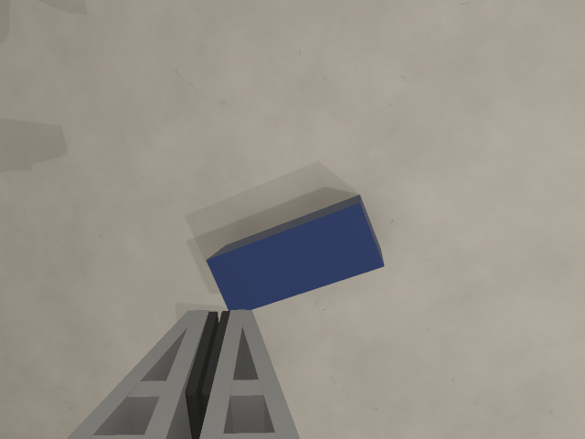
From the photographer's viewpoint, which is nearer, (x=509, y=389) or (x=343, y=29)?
(x=343, y=29)

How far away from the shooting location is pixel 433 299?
309mm

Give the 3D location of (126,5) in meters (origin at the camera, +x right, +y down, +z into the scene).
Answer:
(-0.133, -0.172, 0.305)

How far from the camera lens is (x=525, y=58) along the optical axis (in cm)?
26.5

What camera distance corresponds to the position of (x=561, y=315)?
29.4 cm

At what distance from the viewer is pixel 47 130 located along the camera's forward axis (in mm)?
339

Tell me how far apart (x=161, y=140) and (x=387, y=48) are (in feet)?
0.638

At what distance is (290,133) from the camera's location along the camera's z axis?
302 millimetres

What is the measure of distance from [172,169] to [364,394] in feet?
0.847

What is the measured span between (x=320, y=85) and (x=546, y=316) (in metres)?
0.251

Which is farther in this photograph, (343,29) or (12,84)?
(12,84)

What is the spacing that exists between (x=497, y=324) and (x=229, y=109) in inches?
10.83

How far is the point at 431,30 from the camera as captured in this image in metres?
0.271

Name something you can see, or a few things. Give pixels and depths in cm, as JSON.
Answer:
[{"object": "block", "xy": [297, 256], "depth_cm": 27.6}]

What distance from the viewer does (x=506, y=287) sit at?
0.974 ft

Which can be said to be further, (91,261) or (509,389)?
(91,261)

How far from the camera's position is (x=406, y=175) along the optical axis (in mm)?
293

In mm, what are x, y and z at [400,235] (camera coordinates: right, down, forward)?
(86, 13, 303)
